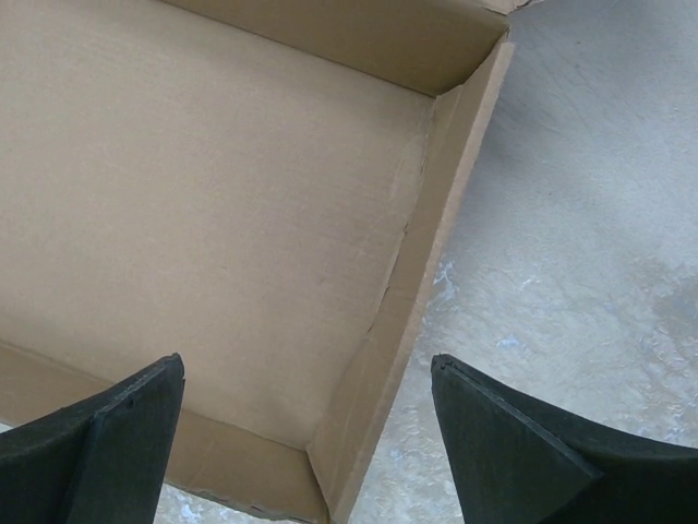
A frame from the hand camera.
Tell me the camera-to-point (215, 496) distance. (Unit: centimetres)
15.7
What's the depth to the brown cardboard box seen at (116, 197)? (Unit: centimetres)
21.5
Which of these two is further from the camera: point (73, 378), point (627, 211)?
point (627, 211)
